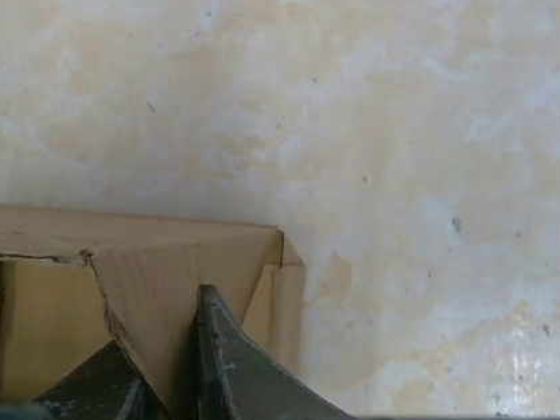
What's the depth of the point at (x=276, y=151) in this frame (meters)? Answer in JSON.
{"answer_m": 0.285}
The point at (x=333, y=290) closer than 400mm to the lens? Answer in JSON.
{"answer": true}
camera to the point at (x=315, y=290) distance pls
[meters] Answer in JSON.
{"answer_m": 0.273}
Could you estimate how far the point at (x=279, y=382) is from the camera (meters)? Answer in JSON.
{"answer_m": 0.086}
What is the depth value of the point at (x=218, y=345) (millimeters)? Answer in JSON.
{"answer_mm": 100}
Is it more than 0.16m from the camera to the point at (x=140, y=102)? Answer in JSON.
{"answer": true}
